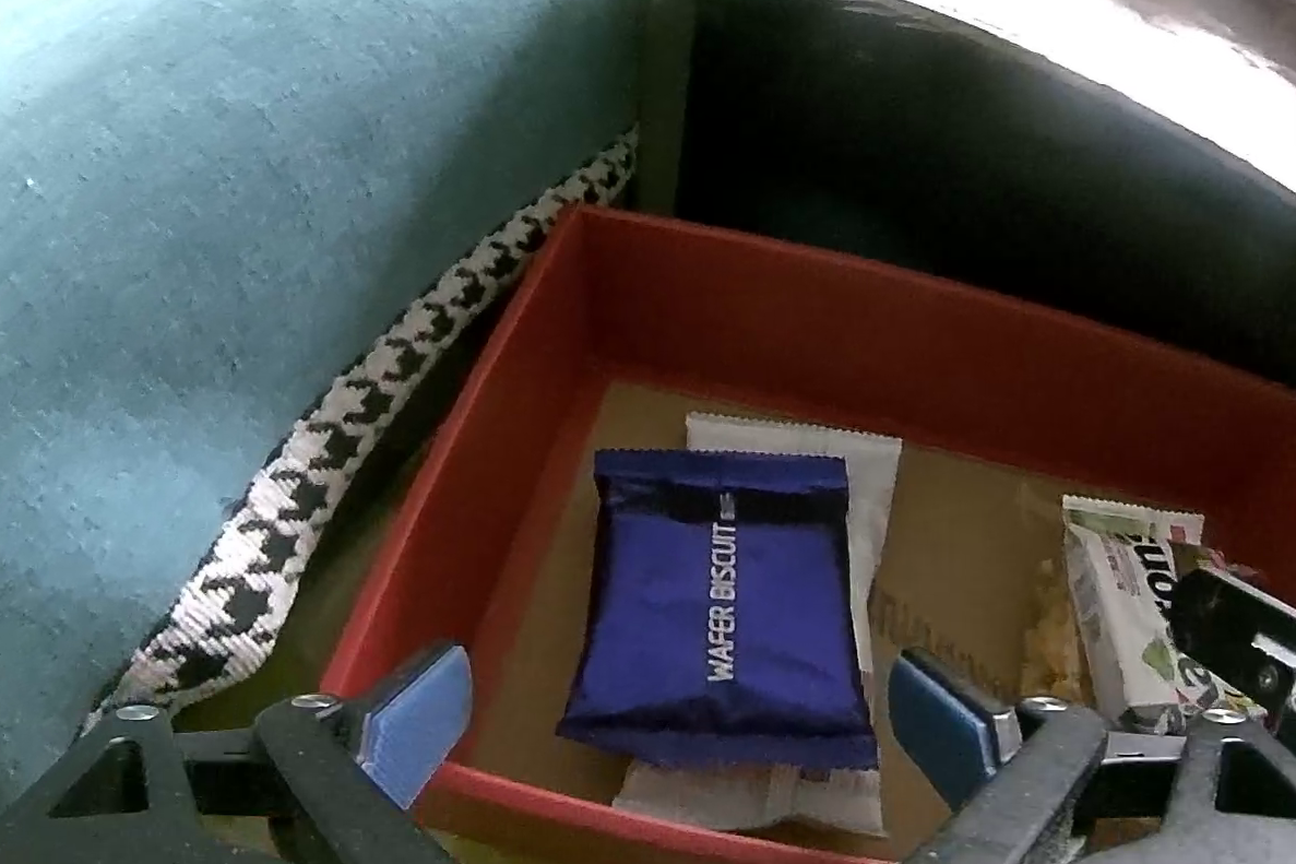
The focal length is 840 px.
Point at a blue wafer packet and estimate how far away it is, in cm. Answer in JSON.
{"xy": [720, 649], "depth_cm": 19.9}
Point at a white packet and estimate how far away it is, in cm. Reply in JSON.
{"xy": [726, 796], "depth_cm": 19.1}
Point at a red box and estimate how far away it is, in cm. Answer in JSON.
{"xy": [646, 304], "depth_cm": 27.5}
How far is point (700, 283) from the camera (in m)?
0.27
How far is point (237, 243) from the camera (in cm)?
15.9
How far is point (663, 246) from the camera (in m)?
0.26
